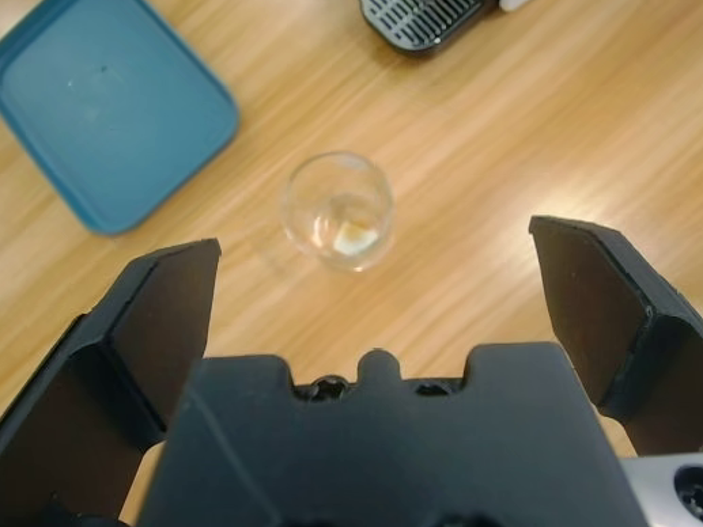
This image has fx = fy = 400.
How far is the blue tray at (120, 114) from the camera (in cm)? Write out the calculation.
Physical size: about 17.0 cm
Opposite edges: (35, 161), (176, 35)
Size in the image = sqrt((176 - 35)^2 + (161 - 35)^2) = 189 px
Depth = focal length * physical size / size in the image = 400 * 17.0 / 189 = 36.0 cm
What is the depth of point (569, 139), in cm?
32.7
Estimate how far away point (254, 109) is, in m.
0.351
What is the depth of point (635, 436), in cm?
8.5
